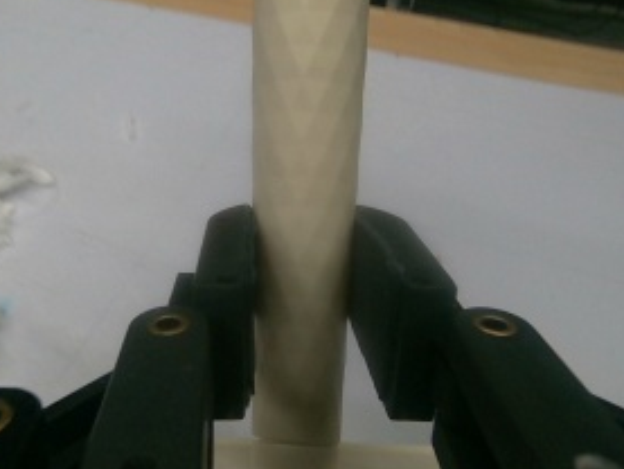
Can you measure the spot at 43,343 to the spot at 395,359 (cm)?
Roughly 17.7 cm
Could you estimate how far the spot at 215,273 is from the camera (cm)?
Roughly 8.0 cm
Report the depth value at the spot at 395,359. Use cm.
Roughly 8.3 cm
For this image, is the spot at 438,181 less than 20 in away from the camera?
Yep
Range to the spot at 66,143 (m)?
Roughly 0.279 m
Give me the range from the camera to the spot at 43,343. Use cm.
Roughly 20.1 cm
